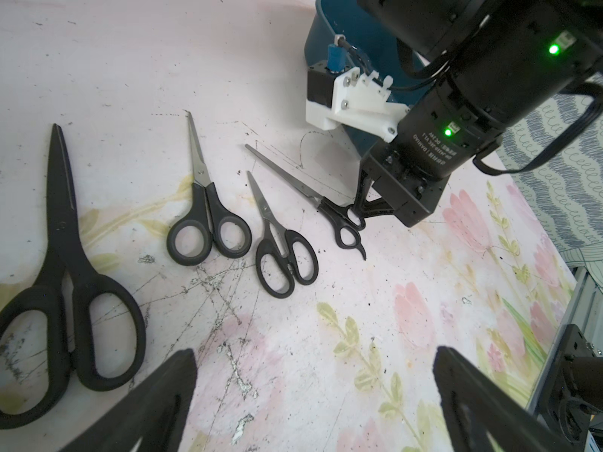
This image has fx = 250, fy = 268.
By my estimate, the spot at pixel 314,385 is 21.0 centimetres from the camera.
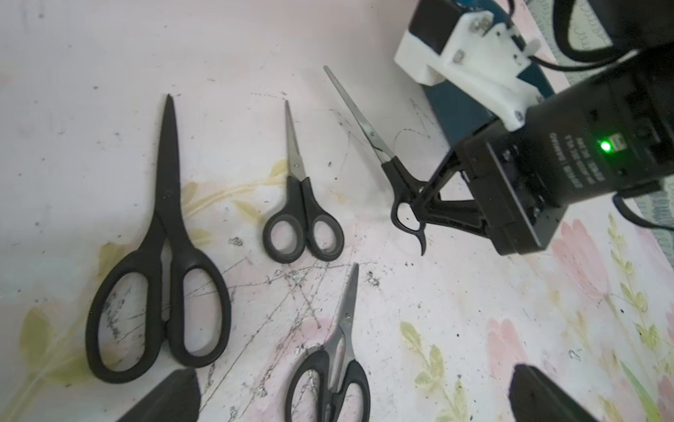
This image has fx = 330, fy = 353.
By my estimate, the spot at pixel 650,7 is 11.0 centimetres from the camera.
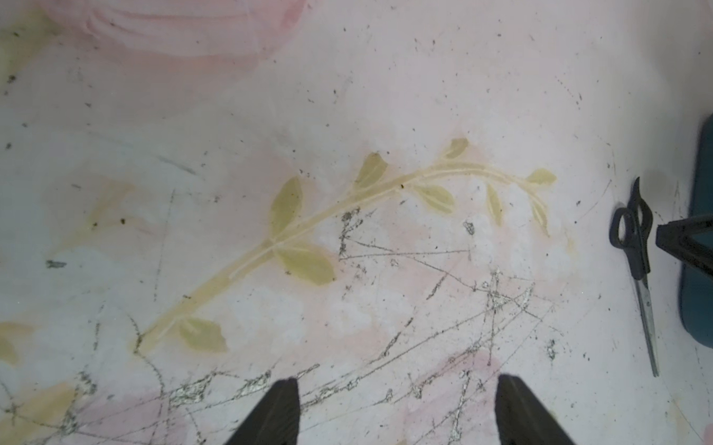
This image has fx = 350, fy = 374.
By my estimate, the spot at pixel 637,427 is 28.5 centimetres from the camera.
